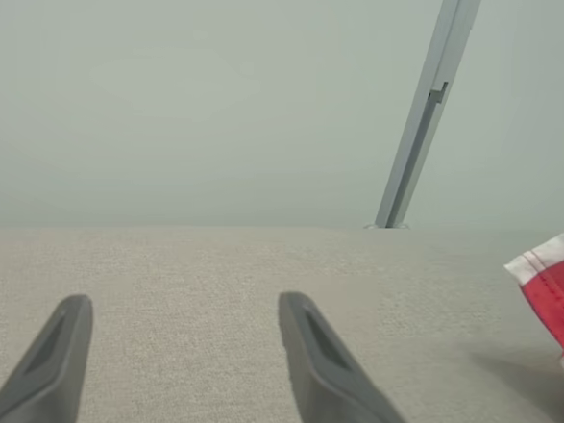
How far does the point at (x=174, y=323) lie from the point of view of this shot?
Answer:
about 31.2 centimeters
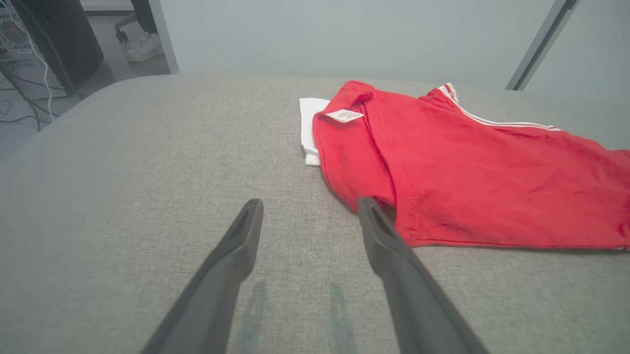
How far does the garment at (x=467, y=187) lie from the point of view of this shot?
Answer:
about 19.4 centimeters
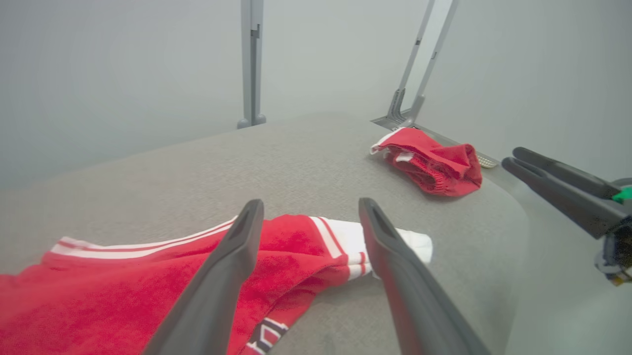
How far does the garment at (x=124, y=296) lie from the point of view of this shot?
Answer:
about 16.0 centimeters
